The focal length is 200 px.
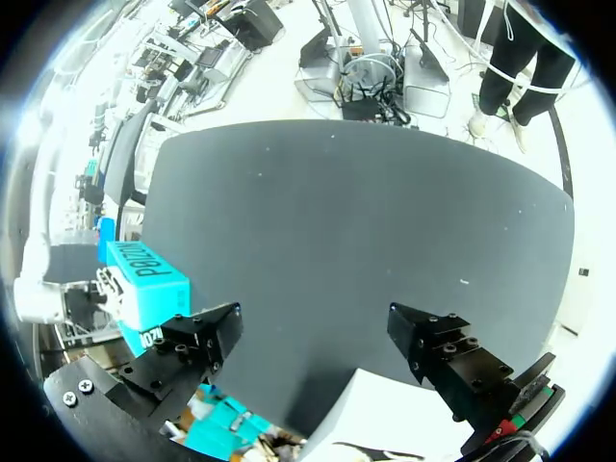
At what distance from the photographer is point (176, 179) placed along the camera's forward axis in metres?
0.471

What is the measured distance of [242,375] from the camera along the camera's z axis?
368 millimetres

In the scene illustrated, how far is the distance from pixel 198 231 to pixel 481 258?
54.4 centimetres

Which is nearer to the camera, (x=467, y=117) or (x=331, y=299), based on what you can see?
(x=331, y=299)

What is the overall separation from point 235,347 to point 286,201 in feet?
1.078

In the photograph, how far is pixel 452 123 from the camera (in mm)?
814

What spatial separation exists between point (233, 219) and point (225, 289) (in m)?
0.142

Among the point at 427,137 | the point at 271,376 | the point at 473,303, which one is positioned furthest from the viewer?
the point at 271,376

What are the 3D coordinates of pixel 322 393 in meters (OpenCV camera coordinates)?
(0.017, 0.292, 0.298)

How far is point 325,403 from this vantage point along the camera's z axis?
295mm

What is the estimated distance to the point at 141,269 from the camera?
1.192 feet

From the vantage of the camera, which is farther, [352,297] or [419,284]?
[352,297]

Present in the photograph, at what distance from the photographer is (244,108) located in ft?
4.420

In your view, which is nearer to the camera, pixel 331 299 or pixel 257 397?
pixel 331 299

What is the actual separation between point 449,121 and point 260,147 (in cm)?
109.2

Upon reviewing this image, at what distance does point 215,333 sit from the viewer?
0.072m

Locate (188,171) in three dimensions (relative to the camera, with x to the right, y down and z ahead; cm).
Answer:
(-33.5, -17.3, 44.8)

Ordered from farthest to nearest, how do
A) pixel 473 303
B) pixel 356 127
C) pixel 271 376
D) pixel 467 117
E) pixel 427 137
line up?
pixel 467 117 → pixel 271 376 → pixel 356 127 → pixel 427 137 → pixel 473 303

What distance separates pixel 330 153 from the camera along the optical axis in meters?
0.305

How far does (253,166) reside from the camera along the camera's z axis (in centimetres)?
36.0

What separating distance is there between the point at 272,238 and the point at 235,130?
0.882 ft

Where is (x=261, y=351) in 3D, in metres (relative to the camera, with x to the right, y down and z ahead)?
(-0.104, 0.227, 0.347)

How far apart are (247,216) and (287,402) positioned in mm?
400
